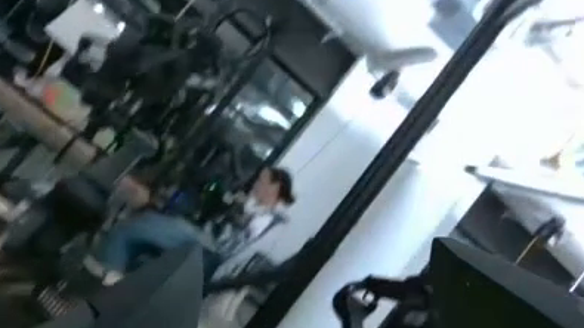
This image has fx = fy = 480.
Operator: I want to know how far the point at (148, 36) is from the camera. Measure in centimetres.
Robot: 60.8
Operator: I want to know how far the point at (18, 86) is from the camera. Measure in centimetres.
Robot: 205.4
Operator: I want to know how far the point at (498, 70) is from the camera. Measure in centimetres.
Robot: 369.1
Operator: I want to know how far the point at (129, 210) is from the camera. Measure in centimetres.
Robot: 223.8
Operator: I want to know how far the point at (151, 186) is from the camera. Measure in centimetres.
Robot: 226.4
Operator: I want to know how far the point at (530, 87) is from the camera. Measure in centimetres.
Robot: 358.8
